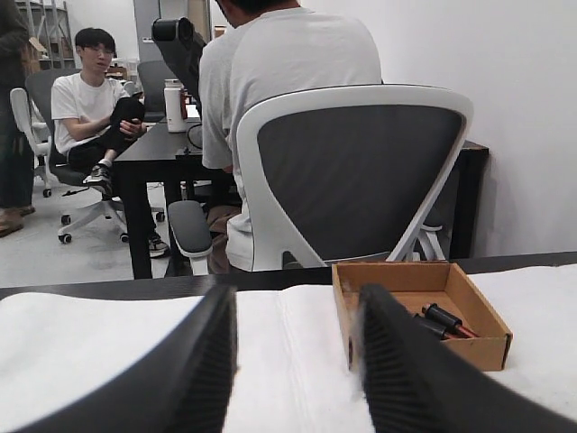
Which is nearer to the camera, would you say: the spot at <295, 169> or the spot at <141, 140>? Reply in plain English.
Of the spot at <295, 169> and the spot at <141, 140>, the one in front from the camera's view is the spot at <295, 169>.
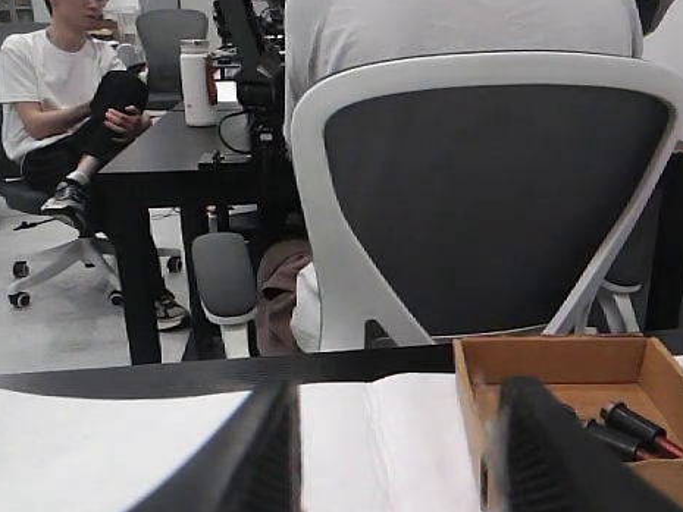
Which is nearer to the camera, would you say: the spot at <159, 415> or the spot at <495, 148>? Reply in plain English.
Of the spot at <159, 415> and the spot at <495, 148>, the one in front from the camera's view is the spot at <159, 415>.
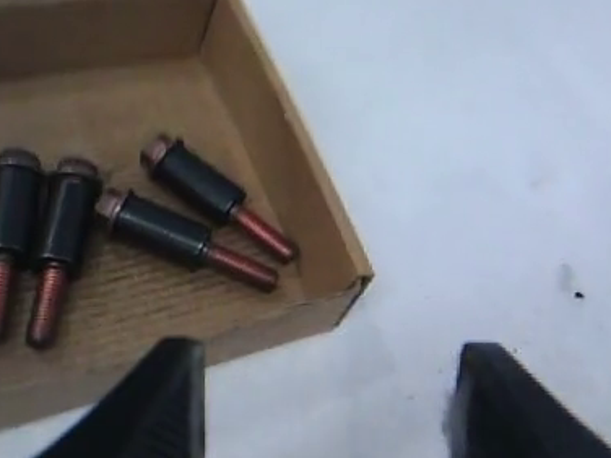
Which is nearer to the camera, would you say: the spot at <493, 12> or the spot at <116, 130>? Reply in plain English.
Of the spot at <493, 12> and the spot at <116, 130>, the one in front from the camera's view is the spot at <116, 130>.
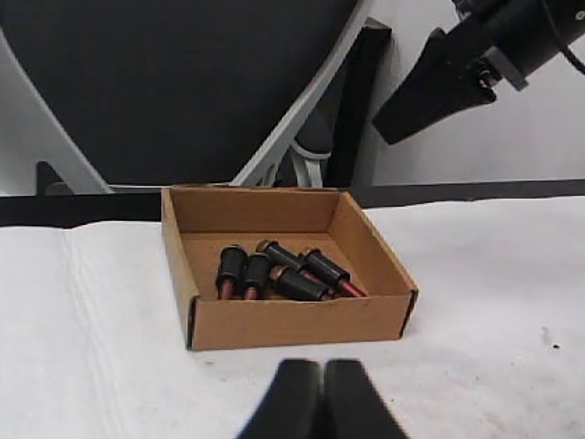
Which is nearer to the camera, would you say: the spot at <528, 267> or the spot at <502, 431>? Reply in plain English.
Of the spot at <528, 267> and the spot at <502, 431>, the one in front from the camera's view is the spot at <502, 431>.
